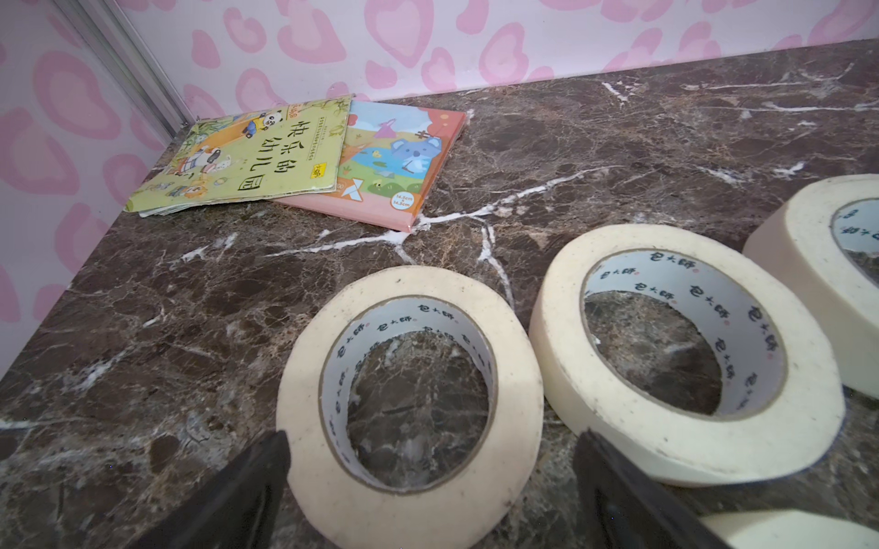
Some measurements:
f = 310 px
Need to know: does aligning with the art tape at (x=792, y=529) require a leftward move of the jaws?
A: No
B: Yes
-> A
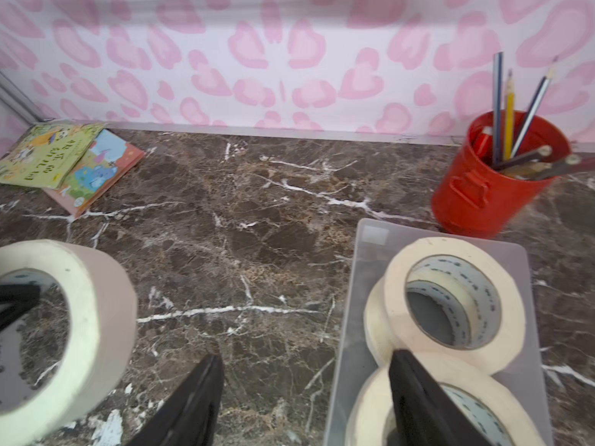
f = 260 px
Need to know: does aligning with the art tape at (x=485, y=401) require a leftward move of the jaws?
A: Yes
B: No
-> B
